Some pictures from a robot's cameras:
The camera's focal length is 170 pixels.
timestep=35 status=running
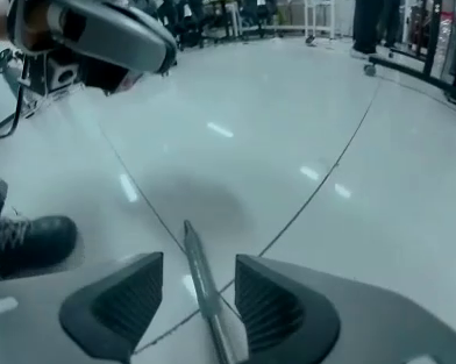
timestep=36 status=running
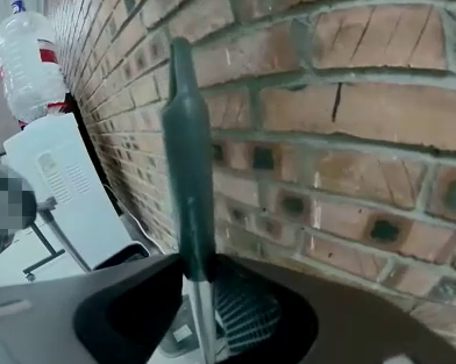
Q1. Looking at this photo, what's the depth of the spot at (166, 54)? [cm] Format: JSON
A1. {"result_cm": 22.2}

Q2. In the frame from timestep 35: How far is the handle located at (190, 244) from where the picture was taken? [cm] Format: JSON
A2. {"result_cm": 21.1}

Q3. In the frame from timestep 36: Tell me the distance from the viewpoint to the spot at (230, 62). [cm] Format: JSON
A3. {"result_cm": 17.4}

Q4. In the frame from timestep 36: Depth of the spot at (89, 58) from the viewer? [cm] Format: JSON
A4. {"result_cm": 42.3}

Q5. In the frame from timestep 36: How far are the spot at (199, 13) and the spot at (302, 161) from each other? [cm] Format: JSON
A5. {"result_cm": 21.2}

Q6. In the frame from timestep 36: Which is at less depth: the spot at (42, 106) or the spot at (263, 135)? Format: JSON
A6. {"result": "spot at (263, 135)"}

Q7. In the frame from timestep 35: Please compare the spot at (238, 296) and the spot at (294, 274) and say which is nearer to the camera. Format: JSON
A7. {"result": "spot at (294, 274)"}

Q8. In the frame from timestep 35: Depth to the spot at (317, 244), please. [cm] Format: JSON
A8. {"result_cm": 21.0}

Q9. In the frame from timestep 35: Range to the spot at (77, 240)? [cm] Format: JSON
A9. {"result_cm": 21.1}

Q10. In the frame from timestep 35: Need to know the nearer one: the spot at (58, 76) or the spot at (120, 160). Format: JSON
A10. {"result": "spot at (58, 76)"}

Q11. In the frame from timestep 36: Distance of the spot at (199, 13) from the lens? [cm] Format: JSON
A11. {"result_cm": 15.7}

